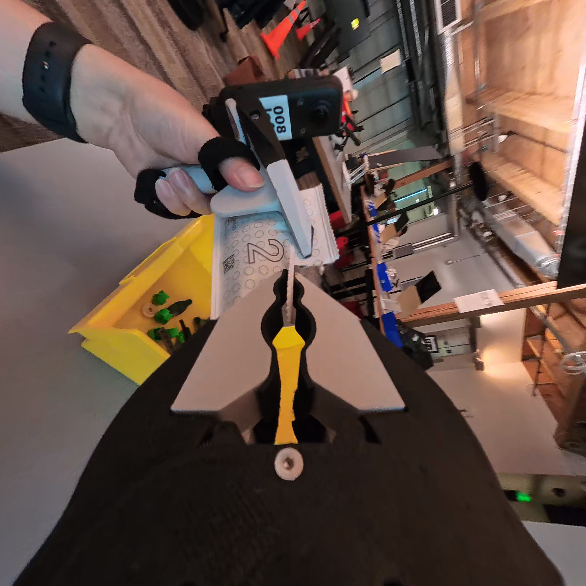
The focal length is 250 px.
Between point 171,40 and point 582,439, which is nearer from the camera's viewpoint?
point 171,40

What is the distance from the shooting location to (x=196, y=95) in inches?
68.93

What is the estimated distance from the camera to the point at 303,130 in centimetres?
23.8

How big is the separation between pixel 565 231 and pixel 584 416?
399.2cm

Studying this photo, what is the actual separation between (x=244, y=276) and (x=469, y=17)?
23.422ft

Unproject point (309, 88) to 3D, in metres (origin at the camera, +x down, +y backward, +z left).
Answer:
(-0.176, -0.212, -0.014)

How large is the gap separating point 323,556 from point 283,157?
6.99 inches

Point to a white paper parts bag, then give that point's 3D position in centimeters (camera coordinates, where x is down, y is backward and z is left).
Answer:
(253, 253), at (-2.5, -15.9, 2.5)

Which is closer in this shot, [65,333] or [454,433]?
[454,433]

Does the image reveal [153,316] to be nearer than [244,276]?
No

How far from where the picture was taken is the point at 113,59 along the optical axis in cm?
16.2

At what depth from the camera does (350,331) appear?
0.291 feet

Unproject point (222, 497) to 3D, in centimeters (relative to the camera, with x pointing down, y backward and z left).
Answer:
(3.8, -4.6, 1.3)

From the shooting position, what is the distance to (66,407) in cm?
20.3

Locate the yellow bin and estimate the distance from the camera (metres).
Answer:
[127,333], 0.168 metres

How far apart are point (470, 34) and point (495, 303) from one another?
17.159 feet

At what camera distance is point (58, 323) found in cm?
21.2

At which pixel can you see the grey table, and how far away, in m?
[47, 253], 0.217 m

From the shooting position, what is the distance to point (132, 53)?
1.319m

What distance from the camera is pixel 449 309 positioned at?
10.463 ft
